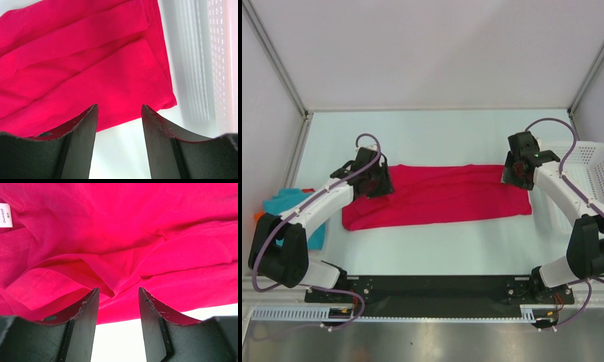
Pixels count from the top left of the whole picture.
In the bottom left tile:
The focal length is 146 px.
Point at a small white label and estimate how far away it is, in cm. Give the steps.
Pixel: (5, 215)
Opposite edges: (6, 203), (6, 227)
Span in the image = 227 - 203 = 24 px
Physical span ~ 2.5 cm
Depth = focal length * physical span / span in the image = 146 * 2.5 / 24 = 15.2 cm
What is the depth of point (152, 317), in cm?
8.6
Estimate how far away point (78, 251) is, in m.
0.20
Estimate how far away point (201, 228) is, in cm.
21.8
